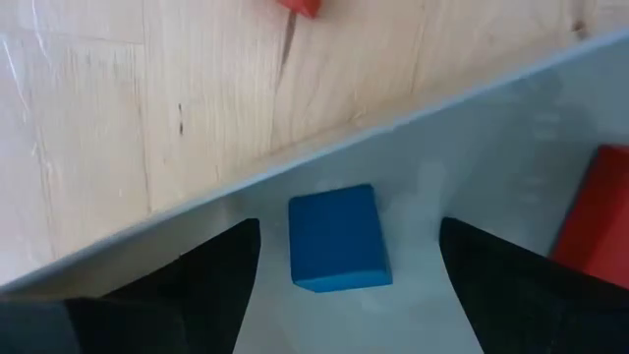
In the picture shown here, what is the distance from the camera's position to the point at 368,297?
14.0cm

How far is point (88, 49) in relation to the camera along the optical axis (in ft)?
0.391

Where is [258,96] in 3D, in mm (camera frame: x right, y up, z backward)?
(-22, 32, -121)

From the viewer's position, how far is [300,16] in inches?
4.40

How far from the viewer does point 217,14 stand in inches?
4.46

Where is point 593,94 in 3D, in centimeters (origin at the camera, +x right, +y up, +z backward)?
(9.8, 3.0, -11.2)

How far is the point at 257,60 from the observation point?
11.7 cm

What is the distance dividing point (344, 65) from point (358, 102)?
0.014 m

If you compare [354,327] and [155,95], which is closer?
[155,95]

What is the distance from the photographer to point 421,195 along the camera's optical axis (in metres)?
0.126

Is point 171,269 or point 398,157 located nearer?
point 171,269

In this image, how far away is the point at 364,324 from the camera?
0.144 m

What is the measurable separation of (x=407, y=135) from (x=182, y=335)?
0.318ft

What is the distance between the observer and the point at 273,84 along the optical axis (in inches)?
4.68

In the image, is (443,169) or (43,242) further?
(43,242)

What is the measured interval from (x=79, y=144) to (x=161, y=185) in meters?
0.037

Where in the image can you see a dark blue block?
(336, 240)

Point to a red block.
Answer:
(593, 216)

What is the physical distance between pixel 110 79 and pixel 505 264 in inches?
5.72
